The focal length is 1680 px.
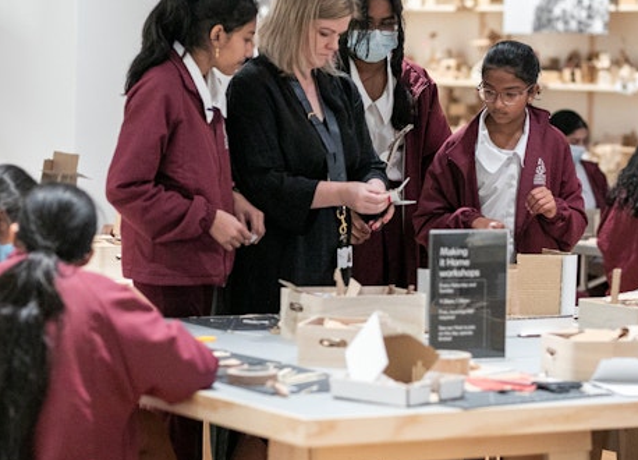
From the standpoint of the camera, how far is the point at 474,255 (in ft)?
12.1

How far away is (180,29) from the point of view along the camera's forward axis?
426cm

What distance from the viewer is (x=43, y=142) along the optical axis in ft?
21.9

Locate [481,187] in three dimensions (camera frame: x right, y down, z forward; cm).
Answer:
(45, -12, 466)

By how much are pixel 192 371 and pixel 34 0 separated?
3717mm

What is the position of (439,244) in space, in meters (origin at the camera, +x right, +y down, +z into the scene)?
(0.26, 0.03, 3.65)

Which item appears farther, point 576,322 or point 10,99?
point 10,99

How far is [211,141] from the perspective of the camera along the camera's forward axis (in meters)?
4.26

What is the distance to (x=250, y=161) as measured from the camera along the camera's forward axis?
4412 millimetres

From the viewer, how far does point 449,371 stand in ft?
11.2

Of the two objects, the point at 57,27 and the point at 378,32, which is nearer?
the point at 378,32

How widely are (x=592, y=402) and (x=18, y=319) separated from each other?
112 cm

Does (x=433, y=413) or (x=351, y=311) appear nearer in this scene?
(x=433, y=413)

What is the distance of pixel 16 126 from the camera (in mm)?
6760

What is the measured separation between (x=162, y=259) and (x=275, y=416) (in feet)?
4.00

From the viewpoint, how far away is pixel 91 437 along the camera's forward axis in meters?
3.15

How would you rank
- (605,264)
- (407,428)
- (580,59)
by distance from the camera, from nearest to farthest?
1. (407,428)
2. (605,264)
3. (580,59)

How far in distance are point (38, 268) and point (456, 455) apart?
874mm

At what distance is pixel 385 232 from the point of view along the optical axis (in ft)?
16.5

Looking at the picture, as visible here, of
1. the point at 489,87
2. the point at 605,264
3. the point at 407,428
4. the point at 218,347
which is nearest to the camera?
the point at 407,428

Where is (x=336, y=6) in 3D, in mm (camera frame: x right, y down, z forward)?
(45, -578, 4336)

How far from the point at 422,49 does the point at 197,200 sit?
691 cm

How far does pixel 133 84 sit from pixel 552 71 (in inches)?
237
